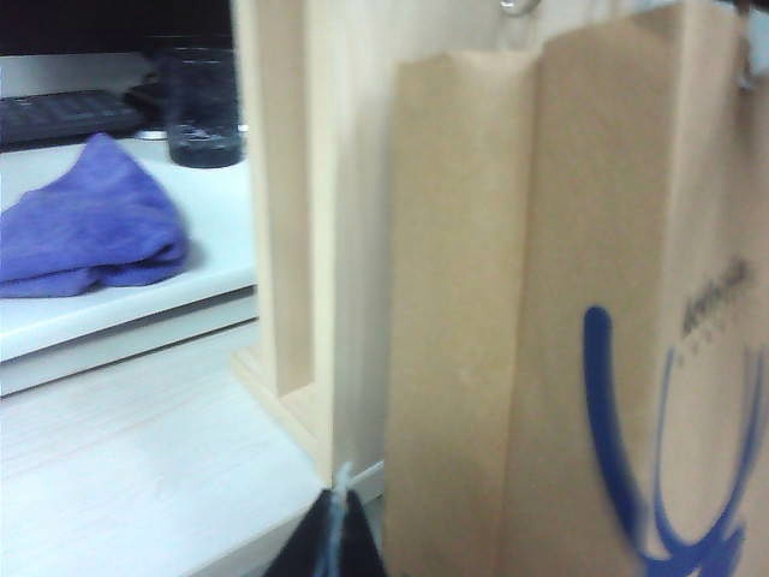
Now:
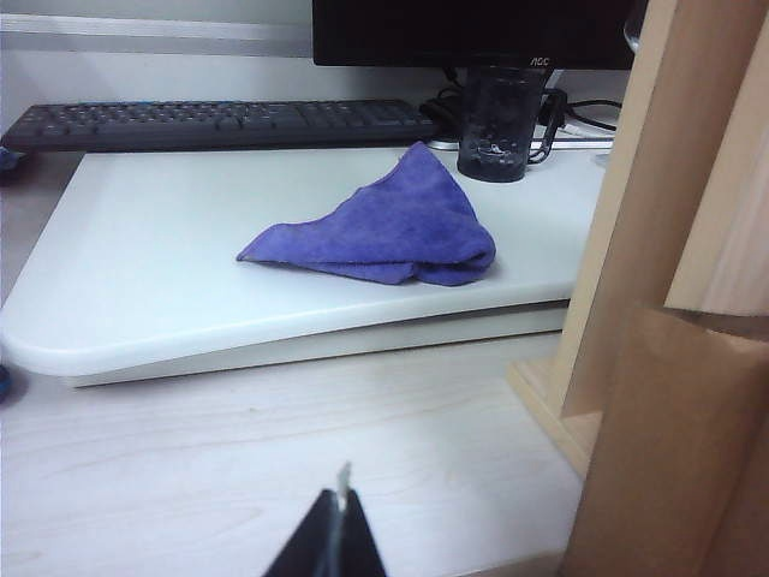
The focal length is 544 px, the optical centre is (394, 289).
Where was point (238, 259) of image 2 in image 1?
out of view
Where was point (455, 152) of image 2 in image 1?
[166, 140]
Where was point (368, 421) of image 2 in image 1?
[65, 453]
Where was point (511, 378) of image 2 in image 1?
[233, 366]
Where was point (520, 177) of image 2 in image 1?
[238, 160]
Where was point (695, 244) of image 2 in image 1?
[318, 209]
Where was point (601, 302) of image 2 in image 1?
[280, 276]
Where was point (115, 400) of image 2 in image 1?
out of view
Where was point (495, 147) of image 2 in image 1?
[200, 132]
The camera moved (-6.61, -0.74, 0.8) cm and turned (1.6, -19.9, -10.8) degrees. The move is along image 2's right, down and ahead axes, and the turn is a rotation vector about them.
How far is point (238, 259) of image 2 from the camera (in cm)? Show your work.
Match in image 1: out of view, so can't triangulate
Depth ~ 37.4 cm
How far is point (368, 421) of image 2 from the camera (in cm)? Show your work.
Match in image 1: (65, 453)
Lens distortion: small
Without the rotation = (65, 453) rotated by (-1.6, 19.9, 10.8) degrees = (262, 406)
Disparity in x = 262 - 368 = -106 px
Pixels from centre = 262 - 394 = -132 px
Depth = (focal length * move right - pixels from centre * move ahead) / disparity = (544 * (-6.61) - (-132) * 0.8) / (-106) = (-3595.84 - (-105.6)) / (-106) = -3490.24 / (-106) = 32.9 cm
